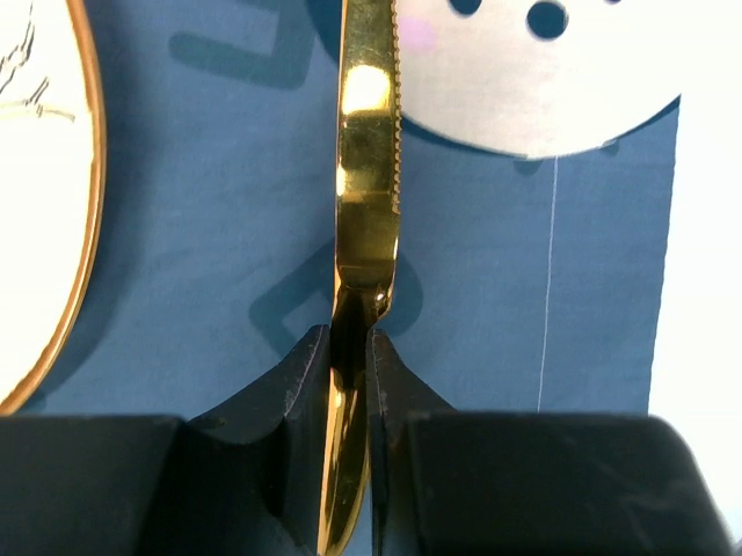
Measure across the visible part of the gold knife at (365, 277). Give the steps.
Real size ≈ 1.8 cm
Opposite edges: (334, 276), (393, 279)
Size in the image = √((393 - 334)² + (279 - 276)²) = 59 px
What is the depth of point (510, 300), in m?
0.171
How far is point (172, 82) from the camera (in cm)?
13.6
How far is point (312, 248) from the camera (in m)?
0.153
